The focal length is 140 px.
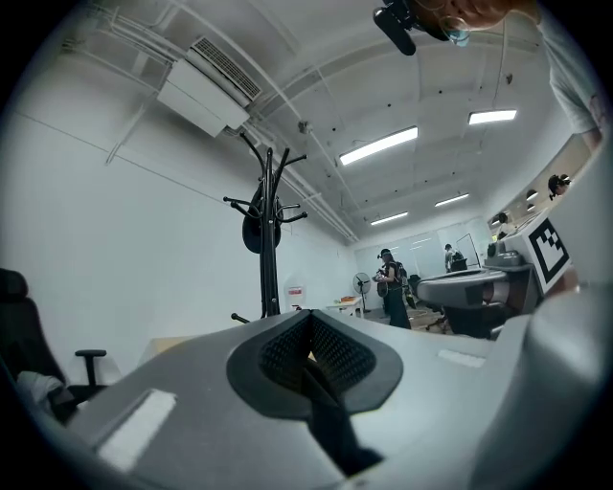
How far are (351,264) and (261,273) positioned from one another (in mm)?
5384

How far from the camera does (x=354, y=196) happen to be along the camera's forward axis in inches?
168.76

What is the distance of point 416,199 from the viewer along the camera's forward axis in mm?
4280

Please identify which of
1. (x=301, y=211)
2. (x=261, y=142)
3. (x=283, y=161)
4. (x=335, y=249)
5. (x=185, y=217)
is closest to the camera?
(x=283, y=161)

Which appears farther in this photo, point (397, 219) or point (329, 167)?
point (397, 219)

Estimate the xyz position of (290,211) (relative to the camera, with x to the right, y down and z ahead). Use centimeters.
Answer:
(-34.2, -59.9, 272.7)

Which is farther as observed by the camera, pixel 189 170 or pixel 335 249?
pixel 335 249

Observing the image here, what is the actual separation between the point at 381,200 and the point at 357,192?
41.30 inches

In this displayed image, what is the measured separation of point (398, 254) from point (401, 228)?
0.995 meters

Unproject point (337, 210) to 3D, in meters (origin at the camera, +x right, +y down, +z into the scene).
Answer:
(0.887, -0.974, 4.272)

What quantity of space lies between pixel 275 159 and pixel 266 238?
1673 millimetres

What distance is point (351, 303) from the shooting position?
7.943 feet

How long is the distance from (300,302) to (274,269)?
5.502ft

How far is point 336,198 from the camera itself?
13.271 ft

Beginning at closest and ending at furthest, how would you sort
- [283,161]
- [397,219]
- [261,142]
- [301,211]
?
1. [283,161]
2. [261,142]
3. [301,211]
4. [397,219]

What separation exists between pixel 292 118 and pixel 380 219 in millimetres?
3946

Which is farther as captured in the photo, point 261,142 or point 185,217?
point 261,142

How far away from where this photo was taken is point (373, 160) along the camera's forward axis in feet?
9.701

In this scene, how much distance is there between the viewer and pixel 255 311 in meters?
1.513

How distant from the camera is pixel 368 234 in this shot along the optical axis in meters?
5.420

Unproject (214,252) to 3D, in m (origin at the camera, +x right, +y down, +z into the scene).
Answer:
(-0.942, 0.102, 1.288)

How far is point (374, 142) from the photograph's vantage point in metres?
1.608

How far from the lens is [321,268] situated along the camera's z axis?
10.574 feet
